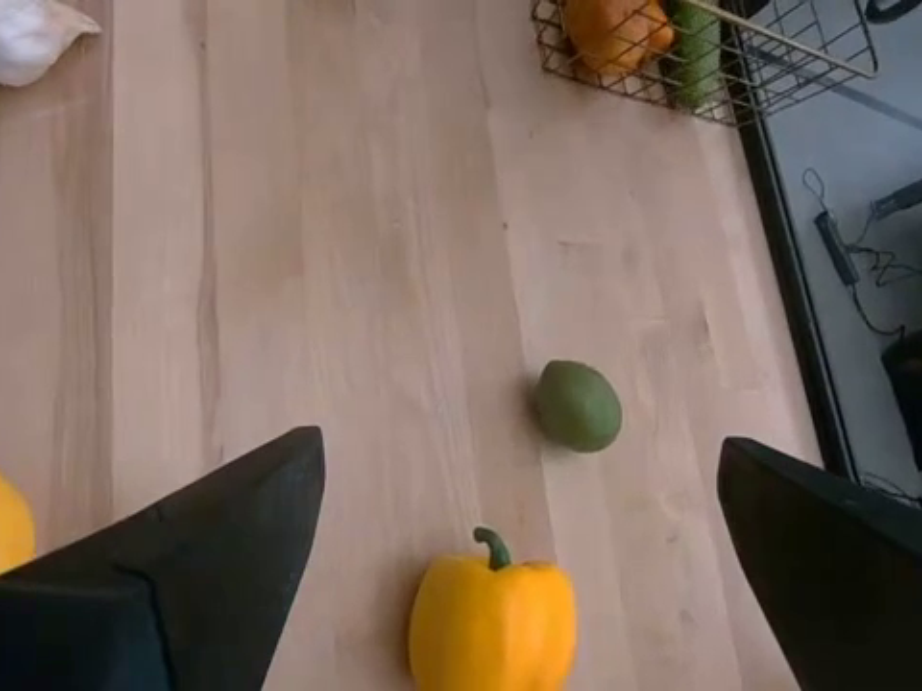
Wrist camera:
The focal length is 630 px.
[request] If you widened the canvas to add room next to the green fruit at pixel (575, 394) on the side away from the garlic bulb at pixel (8, 35), which edge would you extend, left or right?
[reply] right
[request] In a mirror-image copy of this picture, where would the garlic bulb at pixel (8, 35) be relative to the yellow pepper at pixel (494, 622): left or right?
[reply] right
